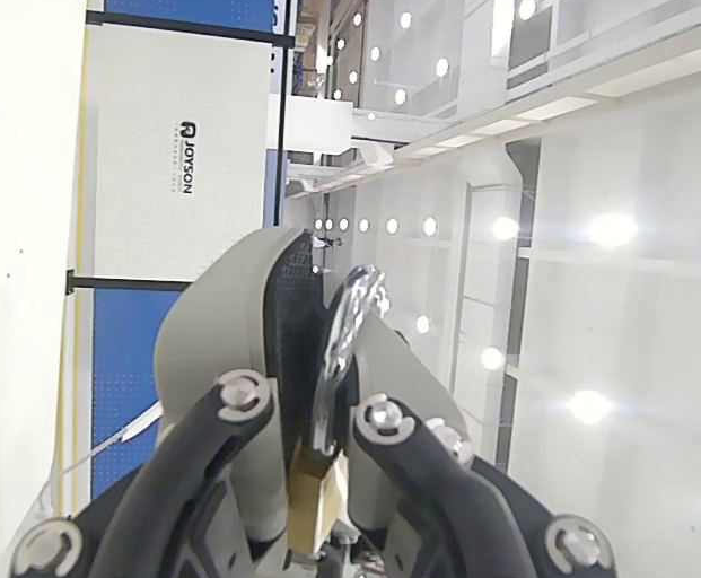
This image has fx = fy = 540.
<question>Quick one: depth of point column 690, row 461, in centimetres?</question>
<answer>731.6 cm.</answer>
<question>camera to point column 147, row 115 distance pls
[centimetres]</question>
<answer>294.6 cm, roughly.</answer>
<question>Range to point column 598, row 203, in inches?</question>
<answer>Point column 598, row 203 sits about 338.7 in away.</answer>
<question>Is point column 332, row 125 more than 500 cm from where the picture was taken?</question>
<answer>Yes.</answer>
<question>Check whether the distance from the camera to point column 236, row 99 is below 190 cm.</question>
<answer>No.</answer>
